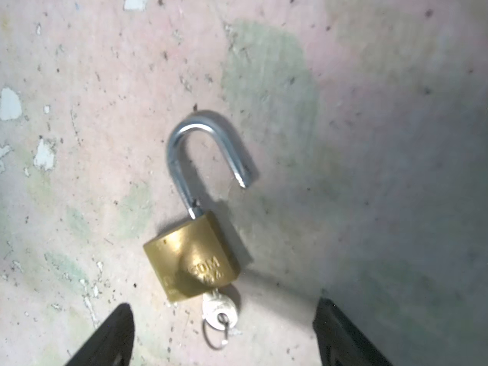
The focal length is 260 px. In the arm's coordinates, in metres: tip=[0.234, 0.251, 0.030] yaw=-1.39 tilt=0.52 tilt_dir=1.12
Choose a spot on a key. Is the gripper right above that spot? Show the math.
Key: pixel (216, 309)
Where the gripper would land: (235, 288)
Offset right in the picture ≈ -0.009 m
Offset up in the picture ≈ -0.013 m
Picture right, in the arm's axes = (cos(yaw), sin(yaw)) = (cos(-1.39), sin(-1.39)) = (0.180, -0.984)
Picture up, in the arm's axes = (-sin(yaw), cos(yaw)) = (0.984, 0.180)
Move = offset right × picture right + offset up × picture up = -0.009 × (0.180, -0.984) + (-0.013) × (0.984, 0.180) = (-0.014, 0.007) m
Goal = tip + move = (0.234, 0.251) + (-0.014, 0.007) = (0.220, 0.258) m
Distance to move = √((-0.014)² + 0.007²) = 0.016 m
Lined up (within 0.02 m)? 0.016 < 0.02, so yes
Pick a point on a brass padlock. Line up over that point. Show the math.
Brass padlock: pixel (193, 264)
Where the gripper would land: (235, 288)
Offset right in the picture ≈ -0.015 m
Offset up in the picture ≈ 0.011 m
Picture right, in the arm's axes = (cos(yaw), sin(yaw)) = (cos(-1.39), sin(-1.39)) = (0.180, -0.984)
Picture up, in the arm's axes = (-sin(yaw), cos(yaw)) = (0.984, 0.180)
Move = offset right × picture right + offset up × picture up = -0.015 × (0.180, -0.984) + 0.011 × (0.984, 0.180) = (0.008, 0.017) m
Goal = tip + move = (0.234, 0.251) + (0.008, 0.017) = (0.242, 0.268) m
Distance to move = √(0.008² + 0.017²) = 0.019 m
Lined up before the move (within 0.02 m)? 0.019 < 0.02, so yes
